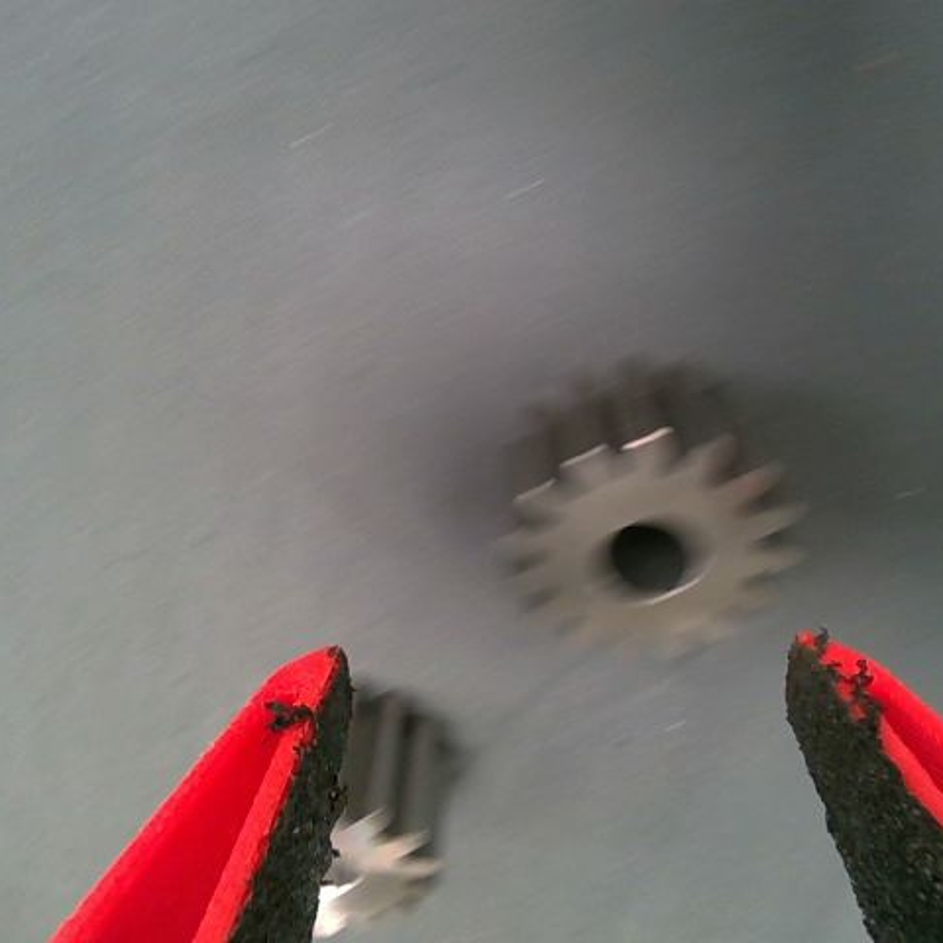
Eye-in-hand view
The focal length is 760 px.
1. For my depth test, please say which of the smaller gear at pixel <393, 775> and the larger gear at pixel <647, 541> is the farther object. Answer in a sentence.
The smaller gear lies farther out.
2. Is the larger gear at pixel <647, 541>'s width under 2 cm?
No.
